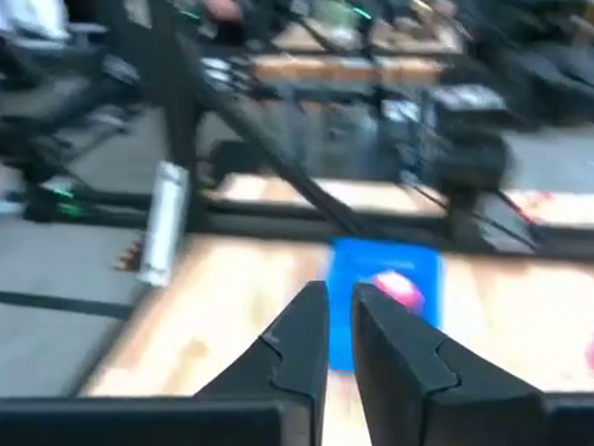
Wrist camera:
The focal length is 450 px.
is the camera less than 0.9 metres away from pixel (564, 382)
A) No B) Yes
B) Yes
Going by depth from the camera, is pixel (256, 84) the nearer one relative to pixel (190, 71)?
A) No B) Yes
A) No
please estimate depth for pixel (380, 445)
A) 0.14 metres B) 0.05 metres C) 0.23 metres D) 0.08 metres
D) 0.08 metres
